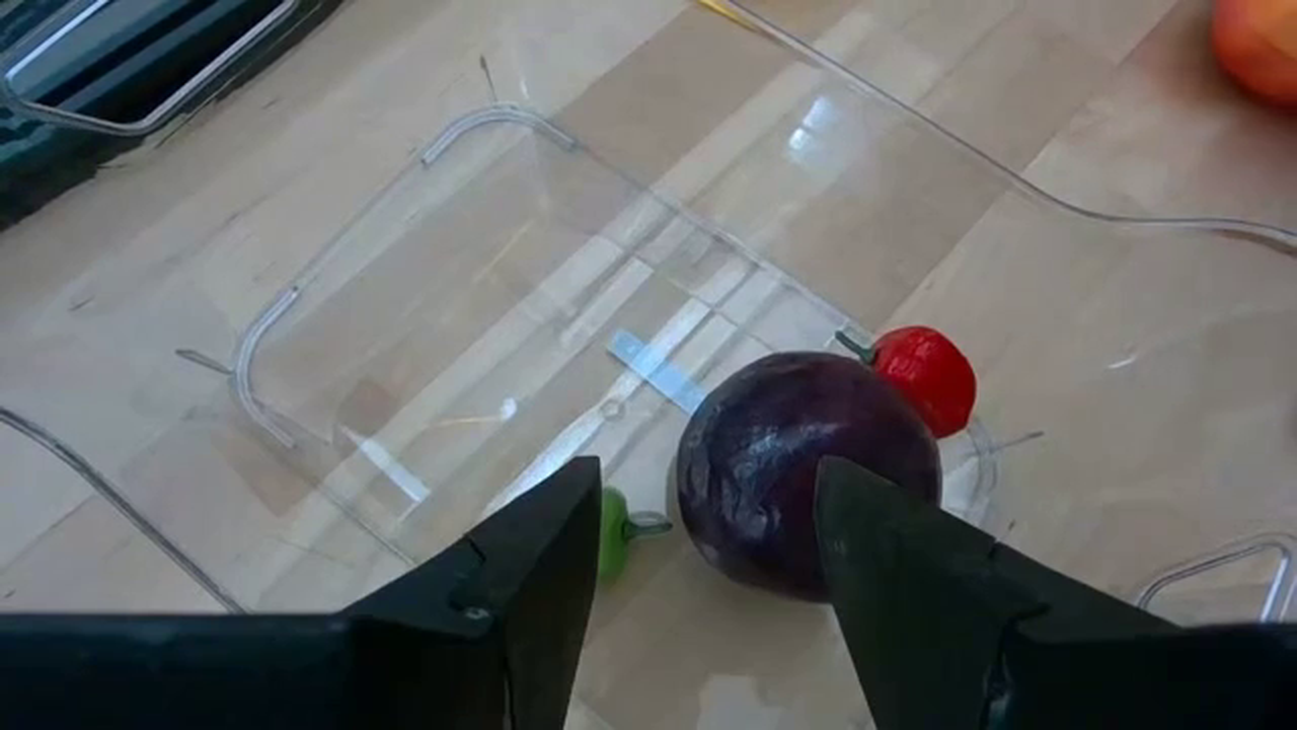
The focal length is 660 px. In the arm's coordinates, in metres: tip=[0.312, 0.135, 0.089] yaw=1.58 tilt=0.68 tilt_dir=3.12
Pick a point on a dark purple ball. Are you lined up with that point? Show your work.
Dark purple ball: pixel (781, 487)
Going straight down, the gripper lands at: (691, 522)
Error right in the image ≈ 0.021 m
Error up in the image ≈ 0.007 m
Image right, in the arm's axes = (cos(yaw), sin(yaw)) = (cos(1.58), sin(1.58)) = (-0.009, 1.000)
Image up, in the arm's axes = (-sin(yaw), cos(yaw)) = (-1.000, -0.009)
Move = error right × image right + error up × image up = 0.021 × (-0.009, 1.000) + 0.007 × (-1.000, -0.009) = (-0.007, 0.021) m
New position = tip + move = (0.312, 0.135) + (-0.007, 0.021) = (0.305, 0.156) m
Distance to move = √((-0.007)² + 0.021²) = 0.022 m
Lined up (within 0.02 m)? 0.022 ≥ 0.02, so no
